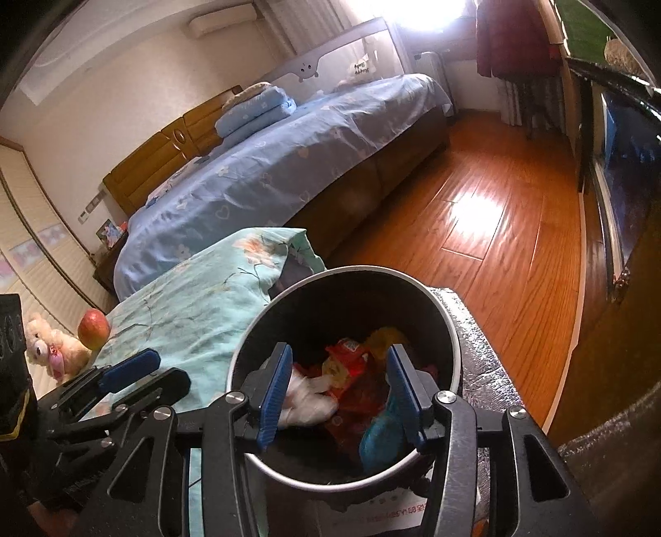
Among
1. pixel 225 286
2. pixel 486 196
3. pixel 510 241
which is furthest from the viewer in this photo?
pixel 486 196

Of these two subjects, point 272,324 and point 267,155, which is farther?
point 267,155

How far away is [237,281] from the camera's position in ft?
0.97

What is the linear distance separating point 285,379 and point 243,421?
36 millimetres

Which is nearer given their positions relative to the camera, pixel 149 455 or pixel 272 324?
pixel 149 455

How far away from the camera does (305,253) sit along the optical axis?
18.63 inches

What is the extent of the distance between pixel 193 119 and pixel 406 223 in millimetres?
2414

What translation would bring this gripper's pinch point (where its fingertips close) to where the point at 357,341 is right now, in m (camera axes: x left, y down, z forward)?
(-0.025, 0.031, 0.166)

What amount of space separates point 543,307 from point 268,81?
272.9 cm

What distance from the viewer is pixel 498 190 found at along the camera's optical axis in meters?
0.93

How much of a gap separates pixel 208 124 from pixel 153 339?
2.65 m

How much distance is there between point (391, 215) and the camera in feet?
3.54

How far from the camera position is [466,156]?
119.8 centimetres

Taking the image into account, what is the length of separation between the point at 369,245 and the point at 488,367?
2.386 ft

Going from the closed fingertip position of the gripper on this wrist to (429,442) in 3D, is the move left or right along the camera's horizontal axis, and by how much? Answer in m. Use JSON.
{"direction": "right", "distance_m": 0.028}

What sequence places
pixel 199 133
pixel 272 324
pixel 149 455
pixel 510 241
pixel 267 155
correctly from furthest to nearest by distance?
pixel 199 133, pixel 510 241, pixel 267 155, pixel 272 324, pixel 149 455

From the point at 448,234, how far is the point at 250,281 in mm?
800

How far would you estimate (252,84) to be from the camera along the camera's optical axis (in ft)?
7.00

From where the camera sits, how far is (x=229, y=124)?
136.8 cm

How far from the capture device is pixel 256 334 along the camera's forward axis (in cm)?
24.9

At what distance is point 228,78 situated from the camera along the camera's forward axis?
1.95 m

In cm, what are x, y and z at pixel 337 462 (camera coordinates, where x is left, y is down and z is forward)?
(-0.2, 18.1, 21.2)

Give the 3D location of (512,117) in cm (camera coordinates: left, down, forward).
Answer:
(-134.7, -126.6, 126.6)

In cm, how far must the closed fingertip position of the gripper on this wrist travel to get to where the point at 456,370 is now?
8.3

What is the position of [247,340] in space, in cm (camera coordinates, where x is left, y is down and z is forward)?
(8.8, 5.7, 24.1)

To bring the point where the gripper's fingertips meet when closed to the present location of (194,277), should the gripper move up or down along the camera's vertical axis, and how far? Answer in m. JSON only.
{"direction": "up", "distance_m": 0.046}

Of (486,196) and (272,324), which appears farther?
(486,196)
